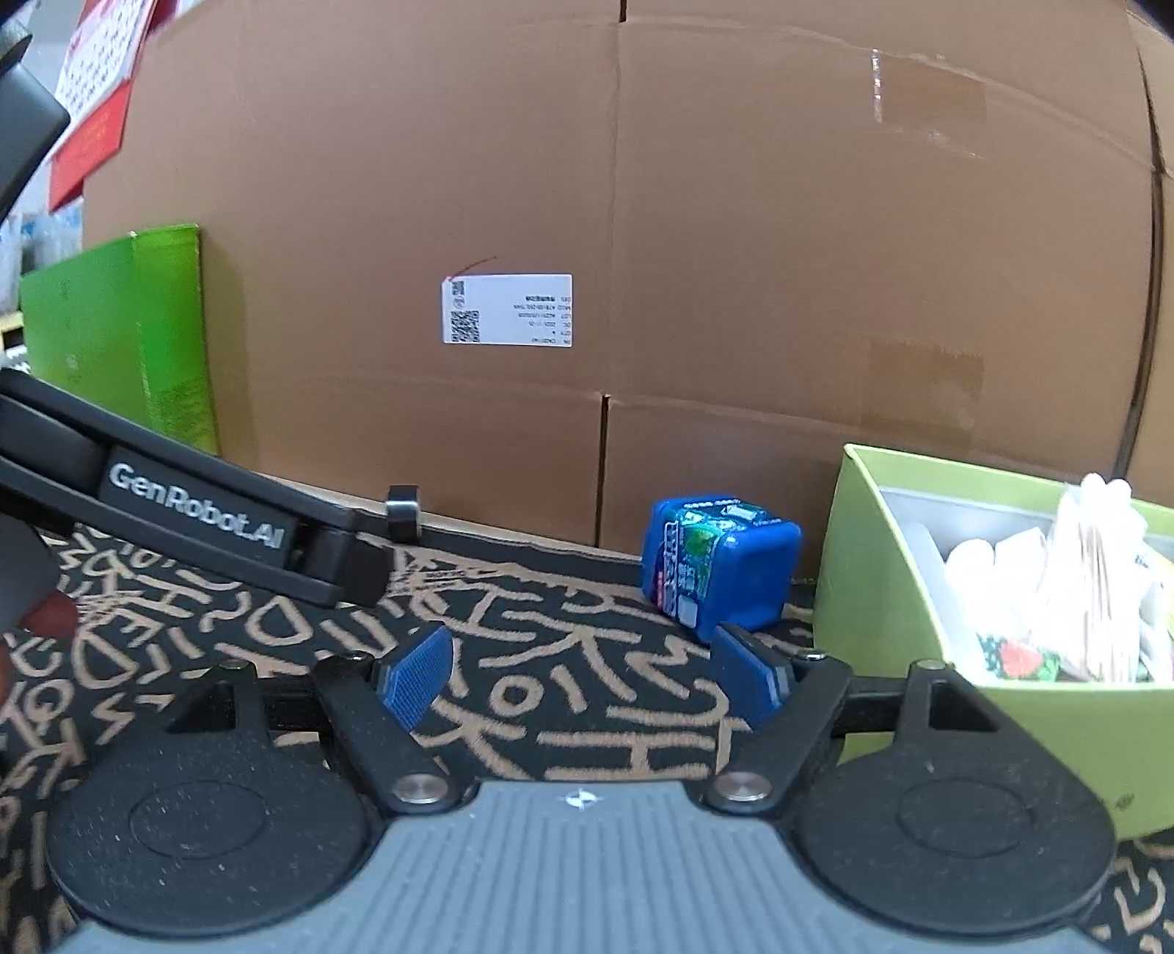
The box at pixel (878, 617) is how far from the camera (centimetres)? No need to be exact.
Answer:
Maybe 16 centimetres.
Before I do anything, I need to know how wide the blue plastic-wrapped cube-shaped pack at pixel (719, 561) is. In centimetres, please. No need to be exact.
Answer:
Looks like 7 centimetres.
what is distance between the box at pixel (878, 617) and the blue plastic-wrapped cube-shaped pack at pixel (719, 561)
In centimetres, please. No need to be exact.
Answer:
Estimated: 8 centimetres.
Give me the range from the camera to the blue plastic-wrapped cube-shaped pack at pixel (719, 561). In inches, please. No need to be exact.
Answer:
About 9 inches.
